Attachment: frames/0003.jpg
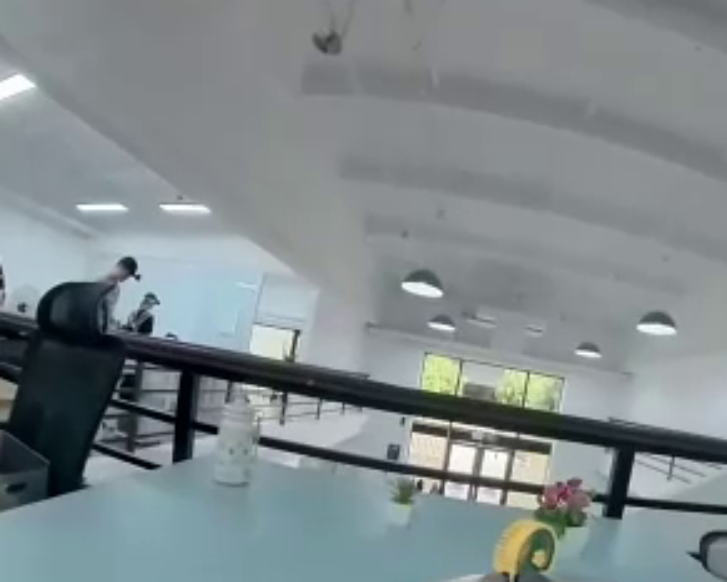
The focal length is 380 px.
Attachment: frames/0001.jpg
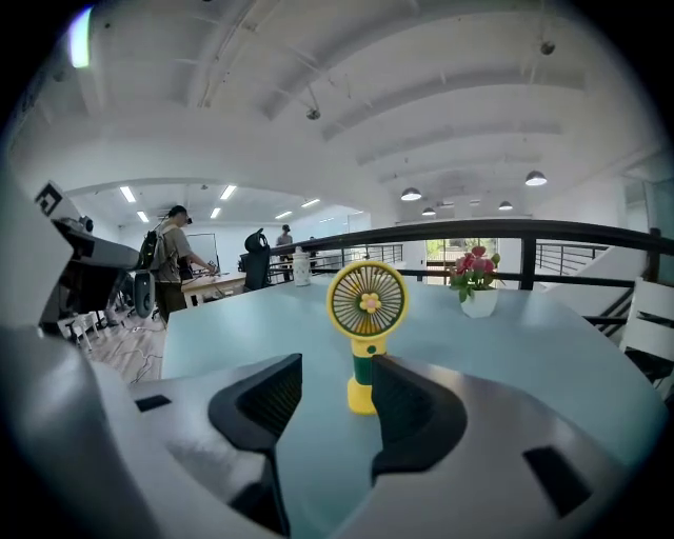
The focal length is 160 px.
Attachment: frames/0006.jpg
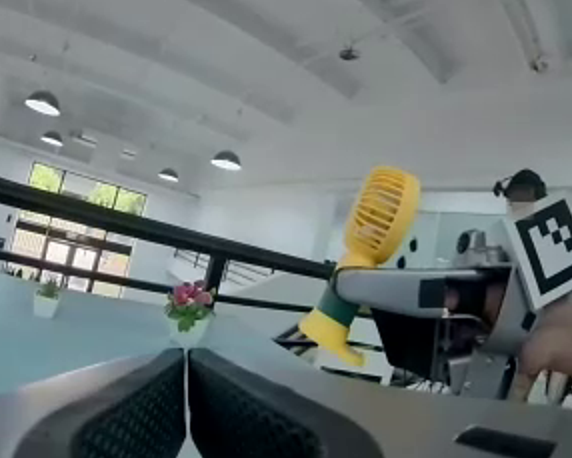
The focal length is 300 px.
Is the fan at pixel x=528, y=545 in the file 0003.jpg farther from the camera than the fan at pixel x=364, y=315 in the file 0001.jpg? Yep.
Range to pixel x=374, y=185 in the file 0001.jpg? 5.0 m.
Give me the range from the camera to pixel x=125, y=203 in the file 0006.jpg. 5.7 m.
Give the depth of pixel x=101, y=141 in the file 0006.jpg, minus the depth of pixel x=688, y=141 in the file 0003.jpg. 2.6 m.
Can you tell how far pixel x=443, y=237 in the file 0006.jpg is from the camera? 5.3 m.
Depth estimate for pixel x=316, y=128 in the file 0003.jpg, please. 4.5 m.
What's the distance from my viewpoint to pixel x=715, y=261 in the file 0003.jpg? 3.7 m.
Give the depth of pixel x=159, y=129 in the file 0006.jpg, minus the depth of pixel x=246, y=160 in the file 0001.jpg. 3.9 m.
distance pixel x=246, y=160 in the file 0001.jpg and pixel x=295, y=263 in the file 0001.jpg 2.4 m.
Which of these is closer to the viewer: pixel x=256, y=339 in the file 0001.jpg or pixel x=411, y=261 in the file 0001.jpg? Pixel x=256, y=339 in the file 0001.jpg.
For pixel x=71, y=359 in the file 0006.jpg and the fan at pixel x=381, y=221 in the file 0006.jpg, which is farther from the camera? Pixel x=71, y=359 in the file 0006.jpg.
